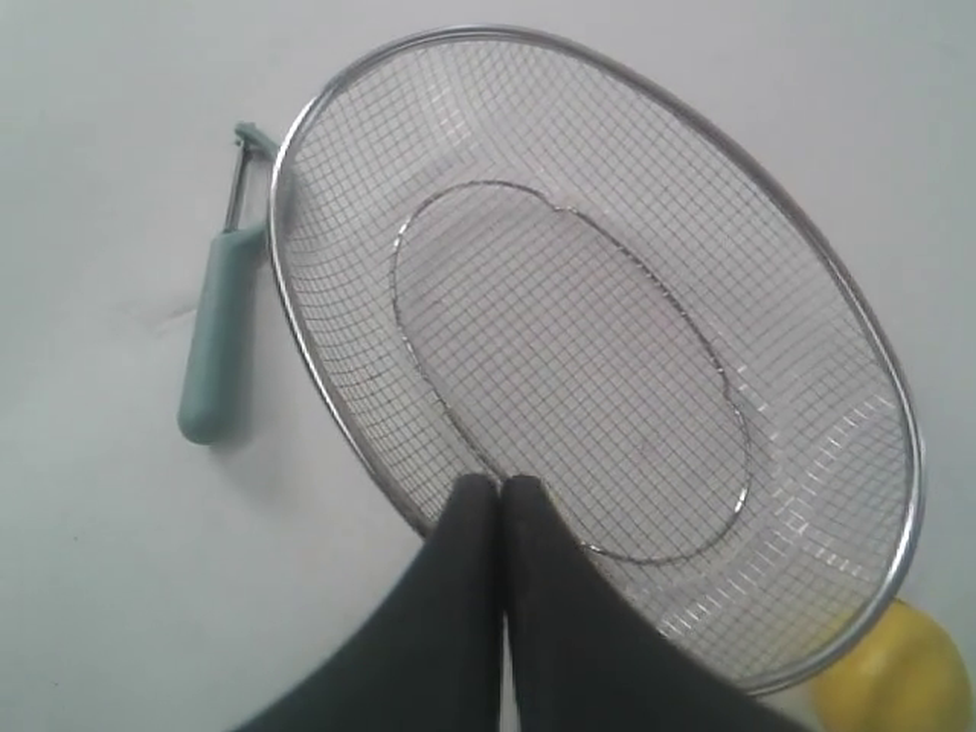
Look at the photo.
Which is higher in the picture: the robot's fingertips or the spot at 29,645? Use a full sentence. The robot's fingertips are higher in the picture.
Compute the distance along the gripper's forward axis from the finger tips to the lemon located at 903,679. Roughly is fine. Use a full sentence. The gripper's remaining advance to be level with the lemon located at 903,679 is 12 cm.
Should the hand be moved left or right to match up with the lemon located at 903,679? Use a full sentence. With respect to the fingers, the lemon located at 903,679 is located on the right.
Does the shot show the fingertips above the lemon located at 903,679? Yes.
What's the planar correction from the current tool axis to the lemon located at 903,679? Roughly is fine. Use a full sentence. The sideways and vertical offset from the gripper's axis to the lemon located at 903,679 is 16 cm right and 15 cm down.
